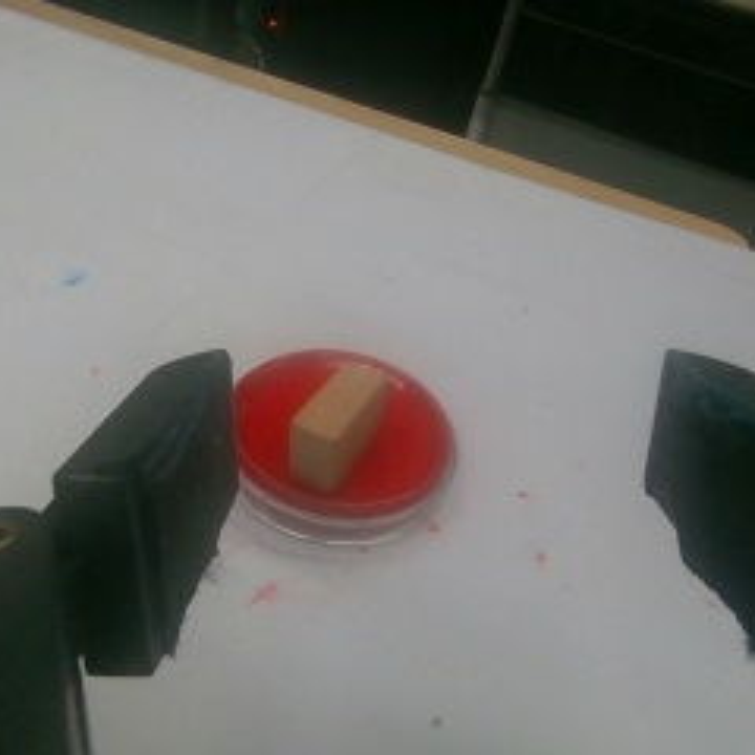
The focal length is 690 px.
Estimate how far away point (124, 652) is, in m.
0.07
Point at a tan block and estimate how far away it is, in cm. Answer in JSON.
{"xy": [335, 419], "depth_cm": 19.6}
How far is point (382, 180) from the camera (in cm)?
41.8
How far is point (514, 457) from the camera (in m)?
0.26
